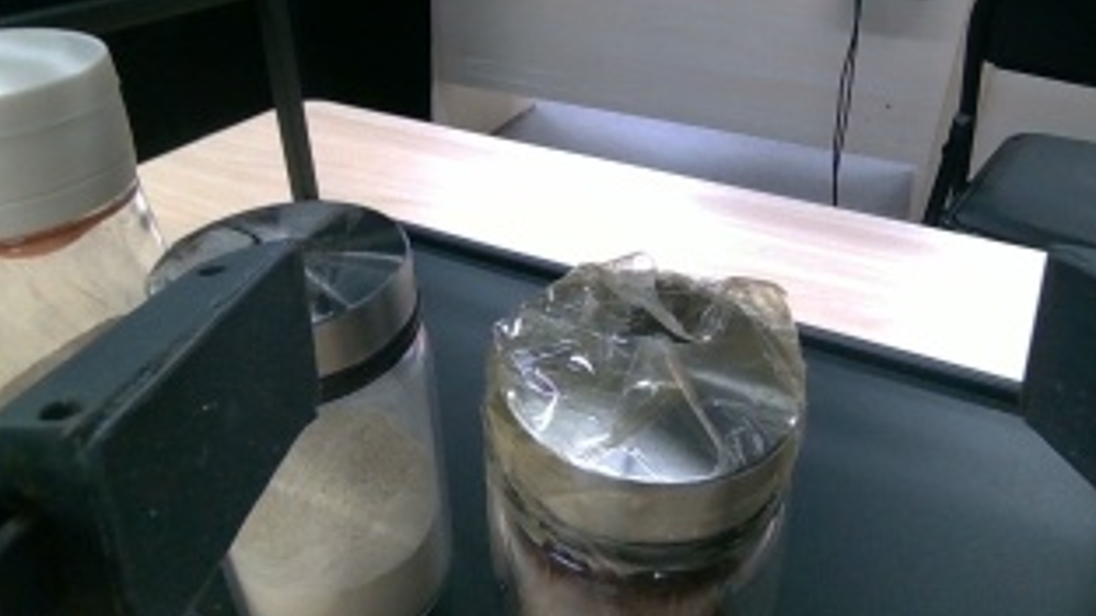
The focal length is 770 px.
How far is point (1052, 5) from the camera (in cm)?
88.3
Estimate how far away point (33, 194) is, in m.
0.220
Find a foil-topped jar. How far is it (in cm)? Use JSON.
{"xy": [642, 369], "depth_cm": 15.4}
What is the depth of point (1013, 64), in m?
0.943
